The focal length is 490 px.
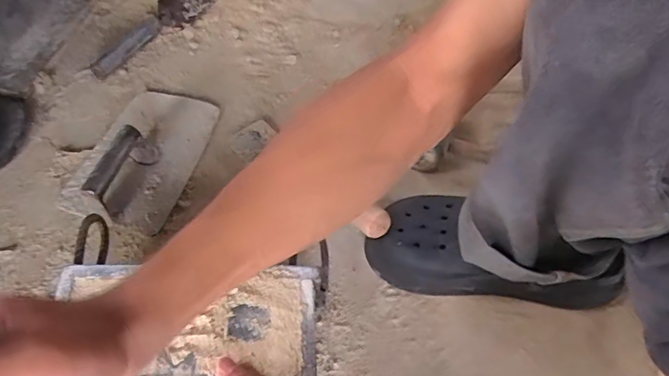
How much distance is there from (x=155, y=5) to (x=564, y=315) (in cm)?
73.9

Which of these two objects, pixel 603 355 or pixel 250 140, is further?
pixel 250 140

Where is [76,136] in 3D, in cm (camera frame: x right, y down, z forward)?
(-36.3, -7.3, 66.3)

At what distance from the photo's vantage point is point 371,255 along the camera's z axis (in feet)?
1.806

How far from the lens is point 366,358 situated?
52.9 centimetres

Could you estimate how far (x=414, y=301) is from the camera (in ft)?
1.873

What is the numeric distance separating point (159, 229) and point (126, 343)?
0.388m

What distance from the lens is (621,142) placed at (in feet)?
0.688

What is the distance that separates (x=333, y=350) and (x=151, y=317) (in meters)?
0.330

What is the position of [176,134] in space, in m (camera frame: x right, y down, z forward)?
(-0.222, -0.074, 0.671)

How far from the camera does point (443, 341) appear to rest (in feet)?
1.789

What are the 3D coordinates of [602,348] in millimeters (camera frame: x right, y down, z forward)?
(282, 172, 544)

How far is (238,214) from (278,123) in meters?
0.473

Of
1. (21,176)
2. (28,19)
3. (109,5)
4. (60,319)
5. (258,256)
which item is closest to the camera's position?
(60,319)

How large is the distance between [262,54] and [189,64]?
120 millimetres

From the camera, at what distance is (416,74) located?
321 millimetres

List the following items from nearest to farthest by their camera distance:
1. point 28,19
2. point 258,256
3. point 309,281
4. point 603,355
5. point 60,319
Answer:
point 60,319 → point 258,256 → point 309,281 → point 603,355 → point 28,19

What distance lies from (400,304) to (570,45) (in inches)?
16.47

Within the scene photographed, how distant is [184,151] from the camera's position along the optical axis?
2.161 ft

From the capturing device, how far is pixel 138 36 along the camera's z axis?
745 mm

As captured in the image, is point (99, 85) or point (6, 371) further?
point (99, 85)

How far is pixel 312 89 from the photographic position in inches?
31.09

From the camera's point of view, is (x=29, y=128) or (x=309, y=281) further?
(x=29, y=128)
